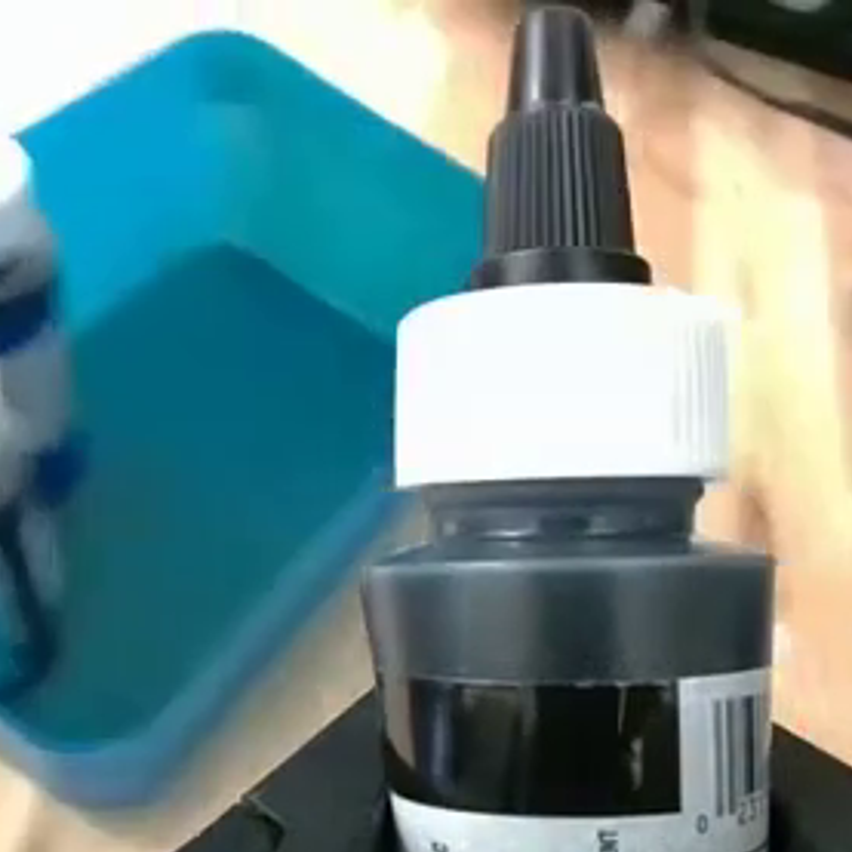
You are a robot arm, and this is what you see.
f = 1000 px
In a NumPy image array indexed as img[row, col] with row 0 at the top, is the row index of the dark food coloring bottle at (570, 625) larger than that of the white cap at (564, 379)?
Yes.
If the screen darkens row by row starting at the top, which of the white cap at (564, 379) or the dark food coloring bottle at (570, 625) goes dark first?
The white cap.
